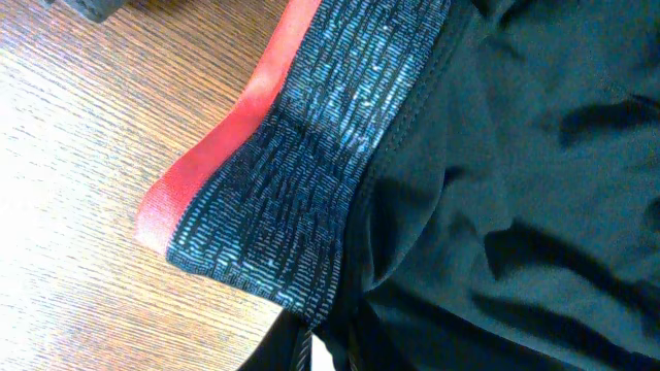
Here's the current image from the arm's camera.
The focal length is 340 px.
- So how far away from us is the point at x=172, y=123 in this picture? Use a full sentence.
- The point at x=172, y=123 appears at a camera distance of 13.4 cm.
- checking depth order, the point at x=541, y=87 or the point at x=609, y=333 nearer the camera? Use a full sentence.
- Comparing how far the point at x=541, y=87 and the point at x=609, y=333 are from the camera, the nearer is the point at x=541, y=87.
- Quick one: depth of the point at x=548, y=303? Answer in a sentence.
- The distance from the camera to the point at x=548, y=303 comes out to 18.4 cm.
